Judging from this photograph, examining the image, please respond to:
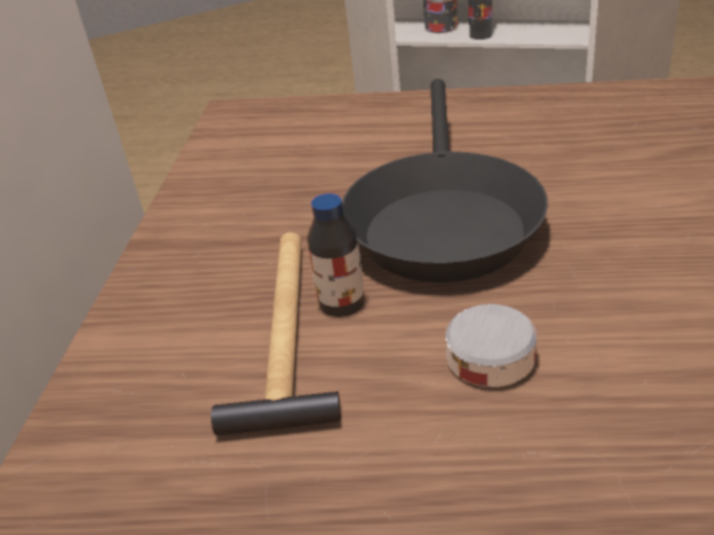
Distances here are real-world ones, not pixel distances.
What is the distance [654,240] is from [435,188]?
0.280m

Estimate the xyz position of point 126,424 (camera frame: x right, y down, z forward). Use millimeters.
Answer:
(-207, 142, 713)

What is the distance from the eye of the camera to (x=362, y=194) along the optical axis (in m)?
0.933

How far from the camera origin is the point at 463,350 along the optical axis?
688 millimetres

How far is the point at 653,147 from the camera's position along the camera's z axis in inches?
39.95

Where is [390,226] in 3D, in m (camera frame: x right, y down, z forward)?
(0.041, -0.050, 0.920)

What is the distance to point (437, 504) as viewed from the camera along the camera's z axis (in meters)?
0.602

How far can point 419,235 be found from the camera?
0.898m

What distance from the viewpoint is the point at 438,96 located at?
1054 mm

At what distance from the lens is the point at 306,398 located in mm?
676

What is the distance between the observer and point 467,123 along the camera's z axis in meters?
1.128

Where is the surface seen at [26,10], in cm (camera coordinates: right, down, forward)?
(-45.1, -35.4, 108.5)

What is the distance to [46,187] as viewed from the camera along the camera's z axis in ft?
3.679

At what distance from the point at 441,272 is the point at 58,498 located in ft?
1.345
